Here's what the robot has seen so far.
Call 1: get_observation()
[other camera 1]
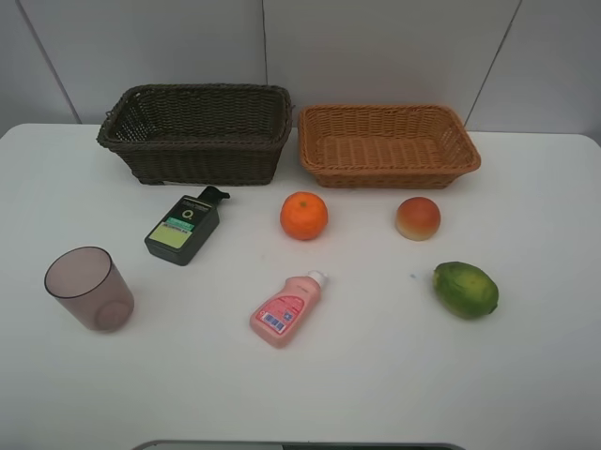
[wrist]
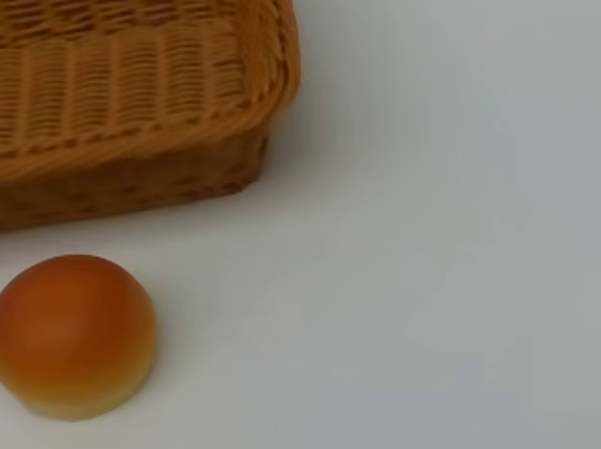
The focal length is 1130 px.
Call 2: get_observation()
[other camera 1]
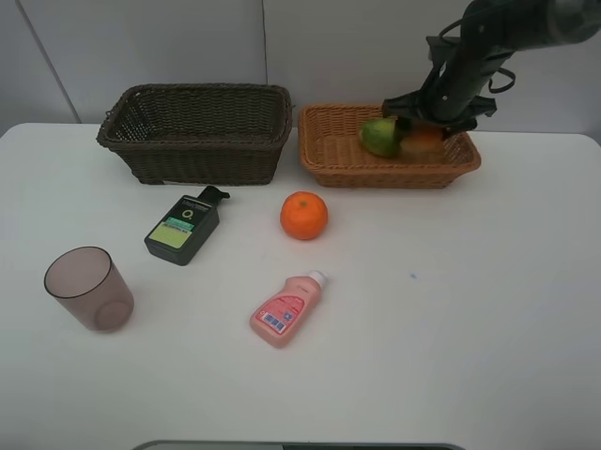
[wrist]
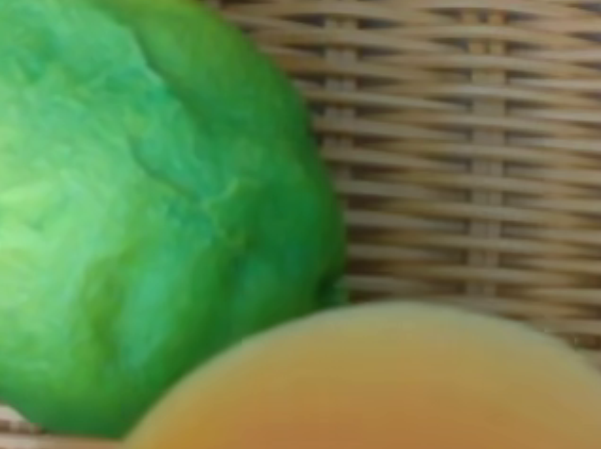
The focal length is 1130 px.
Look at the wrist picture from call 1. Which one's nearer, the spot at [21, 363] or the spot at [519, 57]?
The spot at [21, 363].
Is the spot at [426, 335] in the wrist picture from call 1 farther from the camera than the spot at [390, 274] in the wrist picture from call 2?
Yes.
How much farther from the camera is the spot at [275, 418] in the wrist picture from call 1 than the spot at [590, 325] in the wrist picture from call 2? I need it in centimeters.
26.1cm.
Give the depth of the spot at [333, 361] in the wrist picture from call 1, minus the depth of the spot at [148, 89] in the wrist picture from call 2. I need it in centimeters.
33.5cm.
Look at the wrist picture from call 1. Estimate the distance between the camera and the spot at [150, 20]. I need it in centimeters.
65.9cm.
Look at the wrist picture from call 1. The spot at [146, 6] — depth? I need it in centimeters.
65.5cm.
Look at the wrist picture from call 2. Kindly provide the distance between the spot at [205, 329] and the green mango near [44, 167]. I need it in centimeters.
2.7cm.
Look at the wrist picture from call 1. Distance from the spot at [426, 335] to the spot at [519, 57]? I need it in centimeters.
19.1cm.
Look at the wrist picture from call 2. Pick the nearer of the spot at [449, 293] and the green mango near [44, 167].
The green mango near [44, 167].
